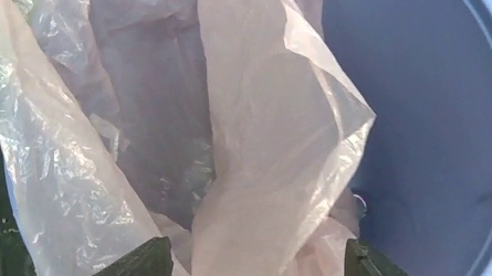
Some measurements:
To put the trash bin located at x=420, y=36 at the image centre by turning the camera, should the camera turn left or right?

right

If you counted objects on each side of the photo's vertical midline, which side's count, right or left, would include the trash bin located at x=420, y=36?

right

